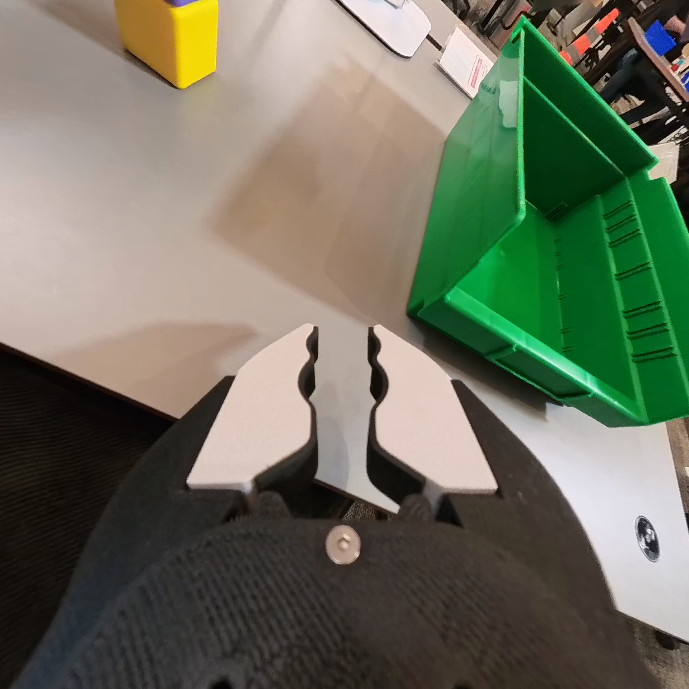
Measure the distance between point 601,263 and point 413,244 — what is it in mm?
214

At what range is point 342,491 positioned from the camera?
0.158m

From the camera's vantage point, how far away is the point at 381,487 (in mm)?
76

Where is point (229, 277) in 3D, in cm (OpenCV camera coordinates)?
(-6.7, -3.9, 16.9)

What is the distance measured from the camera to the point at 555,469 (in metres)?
0.235

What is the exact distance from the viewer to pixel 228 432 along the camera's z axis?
75 millimetres

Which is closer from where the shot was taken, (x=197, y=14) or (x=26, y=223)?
(x=26, y=223)

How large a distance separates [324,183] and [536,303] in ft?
0.803

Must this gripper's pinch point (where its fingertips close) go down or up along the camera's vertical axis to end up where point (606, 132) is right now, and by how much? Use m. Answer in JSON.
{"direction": "up", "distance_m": 0.213}

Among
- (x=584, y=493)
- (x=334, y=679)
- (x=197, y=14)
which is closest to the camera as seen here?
(x=334, y=679)

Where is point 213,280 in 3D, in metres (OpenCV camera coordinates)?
(-0.074, -0.036, 0.164)

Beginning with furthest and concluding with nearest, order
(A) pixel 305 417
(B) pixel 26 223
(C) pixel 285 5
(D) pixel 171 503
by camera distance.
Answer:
(C) pixel 285 5, (B) pixel 26 223, (A) pixel 305 417, (D) pixel 171 503

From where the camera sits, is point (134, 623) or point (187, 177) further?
point (187, 177)

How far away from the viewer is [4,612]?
0.113m

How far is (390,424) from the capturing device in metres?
0.079

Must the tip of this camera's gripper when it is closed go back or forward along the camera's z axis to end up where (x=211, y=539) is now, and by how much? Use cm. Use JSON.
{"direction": "back", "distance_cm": 9.5}

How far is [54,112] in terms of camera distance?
0.155 meters

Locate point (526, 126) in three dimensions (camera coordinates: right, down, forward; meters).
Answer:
(0.197, -0.235, 0.311)

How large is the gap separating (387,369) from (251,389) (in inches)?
1.78

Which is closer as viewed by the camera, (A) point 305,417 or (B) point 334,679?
(B) point 334,679

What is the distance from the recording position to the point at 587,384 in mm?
201

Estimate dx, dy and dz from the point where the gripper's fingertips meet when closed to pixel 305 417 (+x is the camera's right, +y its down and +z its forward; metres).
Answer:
(-0.011, 0.027, -0.065)

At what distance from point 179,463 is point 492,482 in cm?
7.2

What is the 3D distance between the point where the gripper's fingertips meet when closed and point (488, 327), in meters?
0.095

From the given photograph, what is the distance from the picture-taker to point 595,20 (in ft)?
11.504

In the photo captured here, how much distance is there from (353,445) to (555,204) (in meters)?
0.407

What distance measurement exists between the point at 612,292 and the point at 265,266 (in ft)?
1.053
